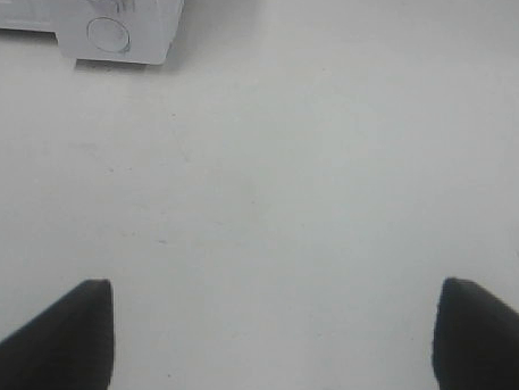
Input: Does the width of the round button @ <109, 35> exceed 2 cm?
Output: Yep.
